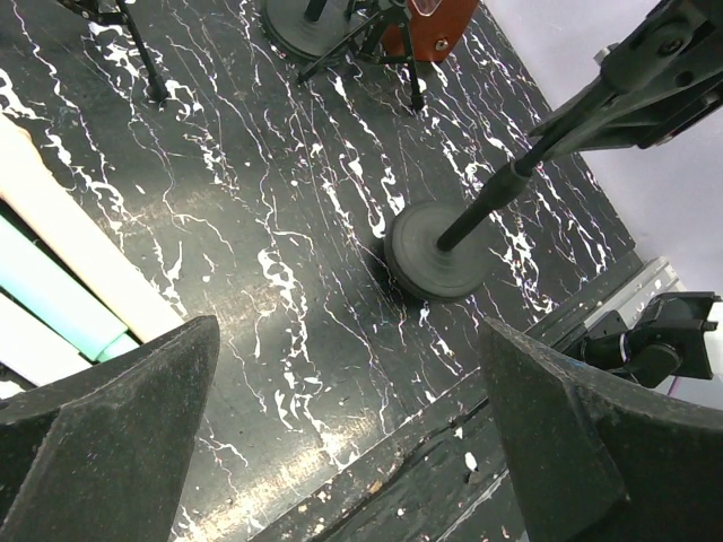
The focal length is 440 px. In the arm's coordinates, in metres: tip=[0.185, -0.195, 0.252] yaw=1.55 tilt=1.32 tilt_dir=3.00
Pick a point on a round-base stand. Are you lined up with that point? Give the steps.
Round-base stand: pixel (435, 276)
Going straight down, the gripper lands at: (211, 407)
Gap right in the picture ≈ 0.174 m
Gap up in the picture ≈ 0.123 m
Picture right, in the arm's axes = (cos(yaw), sin(yaw)) = (cos(1.55), sin(1.55)) = (0.021, 1.000)
Picture up, in the arm's axes = (-sin(yaw), cos(yaw)) = (-1.000, 0.021)
Move = gap right × picture right + gap up × picture up = 0.174 × (0.021, 1.000) + 0.123 × (-1.000, 0.021) = (-0.119, 0.177) m
New position = tip + move = (0.185, -0.195) + (-0.119, 0.177) = (0.066, -0.018) m
Distance to move = √((-0.119)² + 0.177²) = 0.213 m
Lined up (within 0.02 m)? 0.213 ≥ 0.02, so no
